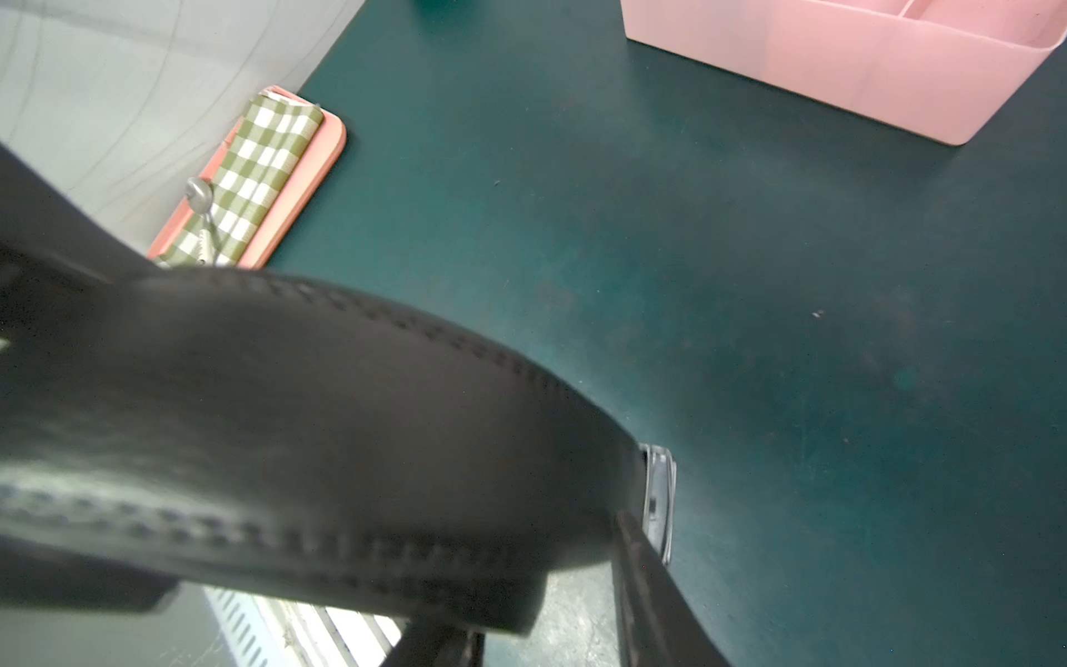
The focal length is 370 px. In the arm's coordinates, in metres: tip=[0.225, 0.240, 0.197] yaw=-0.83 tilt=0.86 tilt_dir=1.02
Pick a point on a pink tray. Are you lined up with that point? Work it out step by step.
Pink tray: at (924, 65)
Spot straight below the gripper: (621, 500)
Error right in the image: about 0.219 m
Error up in the image: about 0.254 m
Image right, in the arm's axes = (cos(yaw), sin(yaw)) = (cos(-0.83), sin(-0.83)) = (0.675, -0.738)
Image up, in the arm's axes = (-sin(yaw), cos(yaw)) = (0.738, 0.675)
Move = error right * image right + error up * image up = 0.219 * (0.675, -0.738) + 0.254 * (0.738, 0.675) = (0.335, 0.010) m
Goal = tip + move = (0.225, 0.240) + (0.335, 0.010) = (0.560, 0.250) m
Length of the move = sqrt(0.335^2 + 0.010^2) = 0.335 m
Lined up (within 0.02 m)? 0.335 >= 0.02, so no
